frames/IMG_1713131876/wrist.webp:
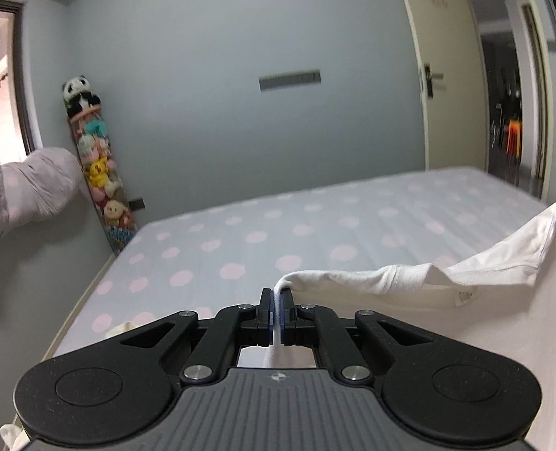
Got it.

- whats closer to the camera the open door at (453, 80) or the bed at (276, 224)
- the bed
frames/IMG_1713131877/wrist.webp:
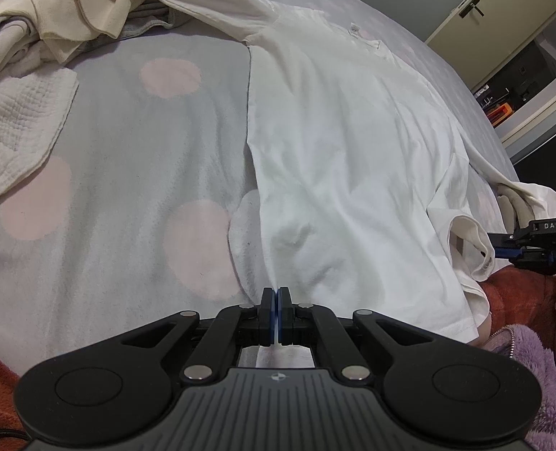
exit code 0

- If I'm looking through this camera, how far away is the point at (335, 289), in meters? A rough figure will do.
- about 0.2 m
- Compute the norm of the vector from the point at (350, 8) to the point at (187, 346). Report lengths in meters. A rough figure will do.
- about 1.0 m
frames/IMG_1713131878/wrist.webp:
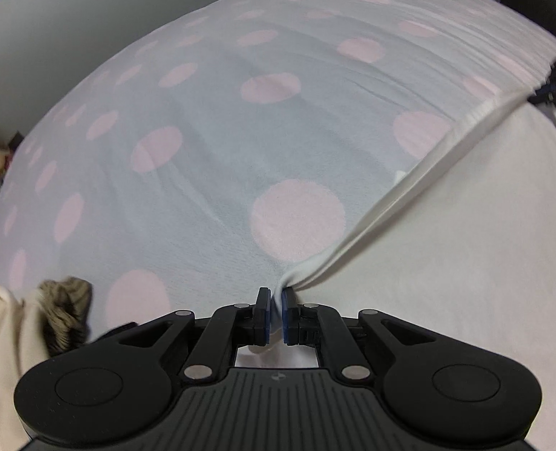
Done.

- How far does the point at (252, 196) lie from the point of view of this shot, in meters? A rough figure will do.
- about 0.2 m
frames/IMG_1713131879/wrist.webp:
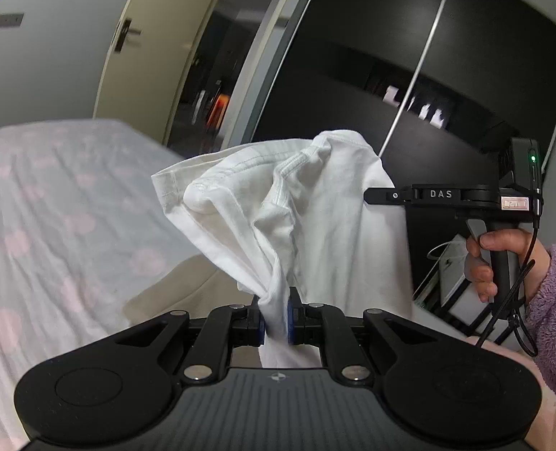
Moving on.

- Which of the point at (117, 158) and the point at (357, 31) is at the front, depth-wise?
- the point at (117, 158)
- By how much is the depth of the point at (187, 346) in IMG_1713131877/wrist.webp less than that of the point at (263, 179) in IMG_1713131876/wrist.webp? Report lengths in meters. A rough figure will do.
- 1.6 m
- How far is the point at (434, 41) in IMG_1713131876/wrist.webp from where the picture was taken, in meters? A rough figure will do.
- about 1.4 m
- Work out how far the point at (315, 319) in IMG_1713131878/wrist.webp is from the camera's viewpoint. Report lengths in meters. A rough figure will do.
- about 0.1 m
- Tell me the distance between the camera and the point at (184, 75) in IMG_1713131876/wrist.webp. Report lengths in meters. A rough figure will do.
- about 1.4 m
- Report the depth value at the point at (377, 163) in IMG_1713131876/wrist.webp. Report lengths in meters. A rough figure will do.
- about 1.8 m
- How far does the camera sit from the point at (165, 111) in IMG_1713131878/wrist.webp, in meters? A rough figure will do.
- about 0.3 m
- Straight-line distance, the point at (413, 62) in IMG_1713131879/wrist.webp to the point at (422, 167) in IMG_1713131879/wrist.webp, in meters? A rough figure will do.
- about 0.6 m
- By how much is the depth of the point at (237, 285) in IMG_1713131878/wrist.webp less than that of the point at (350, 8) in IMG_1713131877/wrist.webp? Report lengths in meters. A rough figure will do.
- 0.5 m
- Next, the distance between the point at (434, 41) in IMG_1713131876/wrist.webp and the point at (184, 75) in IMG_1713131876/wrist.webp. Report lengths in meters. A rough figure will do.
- about 1.8 m
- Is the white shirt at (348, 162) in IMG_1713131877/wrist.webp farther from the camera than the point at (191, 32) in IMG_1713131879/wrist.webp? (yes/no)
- no
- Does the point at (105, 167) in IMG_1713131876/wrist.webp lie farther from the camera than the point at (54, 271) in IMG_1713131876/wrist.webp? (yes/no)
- yes
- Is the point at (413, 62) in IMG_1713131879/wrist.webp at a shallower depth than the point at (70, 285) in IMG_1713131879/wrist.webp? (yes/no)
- no
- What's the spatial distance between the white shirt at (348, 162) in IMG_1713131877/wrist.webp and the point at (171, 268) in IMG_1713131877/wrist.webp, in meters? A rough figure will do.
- about 0.2 m
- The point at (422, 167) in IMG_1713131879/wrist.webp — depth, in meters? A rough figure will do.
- about 1.3 m
